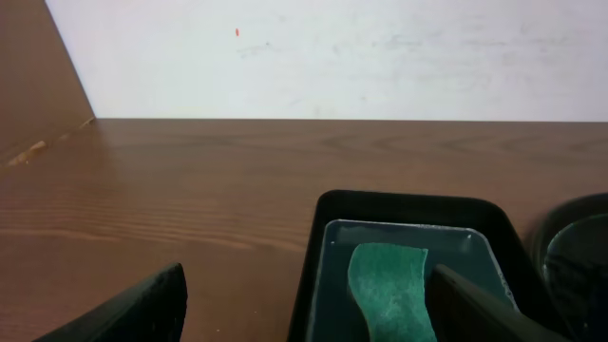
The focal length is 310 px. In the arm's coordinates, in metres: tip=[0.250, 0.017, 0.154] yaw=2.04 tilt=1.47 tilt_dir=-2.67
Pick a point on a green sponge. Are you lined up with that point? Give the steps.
Green sponge: at (387, 265)
Where the gripper would land if lowered straight down: below the image
Error right in the image: about 0.065 m
Error up in the image: about 0.116 m
Image right, in the arm's axes = (cos(yaw), sin(yaw)) = (cos(2.04), sin(2.04)) = (-0.452, 0.892)
Image up, in the arm's axes = (-sin(yaw), cos(yaw)) = (-0.892, -0.452)
Move = error right * image right + error up * image up = 0.065 * (-0.452, 0.892) + 0.116 * (-0.892, -0.452) = (-0.133, 0.006) m
New position = tip + move = (0.250, 0.017) + (-0.133, 0.006) = (0.117, 0.023) m
Distance to move = sqrt((-0.133)^2 + 0.006^2) = 0.133 m
Lined up (within 0.02 m)? 0.133 >= 0.02, so no
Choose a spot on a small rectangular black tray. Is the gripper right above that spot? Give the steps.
Small rectangular black tray: at (357, 205)
Where the gripper would land if lowered straight down: below the image
Error right in the image: about 0.053 m
Error up in the image: about 0.207 m
Image right, in the arm's axes = (cos(yaw), sin(yaw)) = (cos(2.04), sin(2.04)) = (-0.452, 0.892)
Image up, in the arm's axes = (-sin(yaw), cos(yaw)) = (-0.892, -0.452)
Move = error right * image right + error up * image up = 0.053 * (-0.452, 0.892) + 0.207 * (-0.892, -0.452) = (-0.209, -0.046) m
New position = tip + move = (0.250, 0.017) + (-0.209, -0.046) = (0.041, -0.029) m
Distance to move = sqrt((-0.209)^2 + (-0.046)^2) = 0.214 m
Lined up (within 0.02 m)? 0.214 >= 0.02, so no
